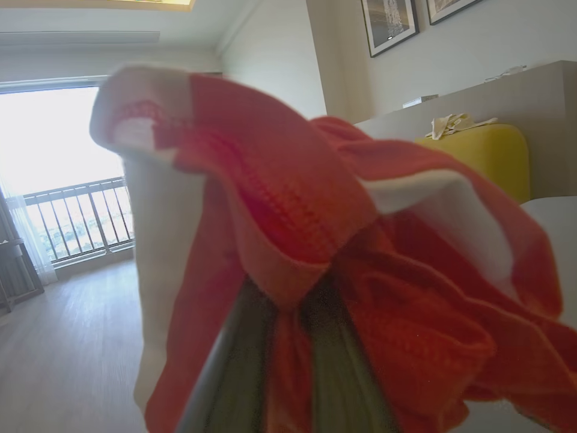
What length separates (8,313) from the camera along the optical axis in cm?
222.1

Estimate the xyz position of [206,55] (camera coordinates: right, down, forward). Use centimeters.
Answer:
(-100.3, -196.3, 354.1)

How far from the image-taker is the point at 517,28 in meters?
1.39

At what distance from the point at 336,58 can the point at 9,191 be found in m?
3.13

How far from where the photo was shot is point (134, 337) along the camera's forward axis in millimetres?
1466

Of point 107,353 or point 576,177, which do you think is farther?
point 107,353

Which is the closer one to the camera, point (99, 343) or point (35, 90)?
point (99, 343)

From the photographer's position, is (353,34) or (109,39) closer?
(353,34)

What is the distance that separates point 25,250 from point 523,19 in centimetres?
383.0

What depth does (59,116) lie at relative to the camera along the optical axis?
3.05 m

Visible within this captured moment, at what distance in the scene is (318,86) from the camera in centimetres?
234.0

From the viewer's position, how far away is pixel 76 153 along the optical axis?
3.12m

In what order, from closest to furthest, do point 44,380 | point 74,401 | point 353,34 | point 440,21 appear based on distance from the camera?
point 74,401 → point 44,380 → point 440,21 → point 353,34

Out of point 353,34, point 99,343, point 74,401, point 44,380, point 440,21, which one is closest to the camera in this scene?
point 74,401

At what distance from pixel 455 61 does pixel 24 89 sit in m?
3.86

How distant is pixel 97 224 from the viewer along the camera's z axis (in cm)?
319.7

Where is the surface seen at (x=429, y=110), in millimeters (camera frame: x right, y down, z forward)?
(758, -569, 1542)

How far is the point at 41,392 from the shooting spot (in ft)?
3.80

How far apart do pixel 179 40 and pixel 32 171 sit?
204.3 centimetres

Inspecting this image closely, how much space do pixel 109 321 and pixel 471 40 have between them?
262.2 centimetres

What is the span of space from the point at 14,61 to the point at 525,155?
4.02 m

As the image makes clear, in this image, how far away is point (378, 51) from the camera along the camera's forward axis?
2098 mm

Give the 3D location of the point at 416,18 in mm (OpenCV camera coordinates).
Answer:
(828, -1279, 1813)
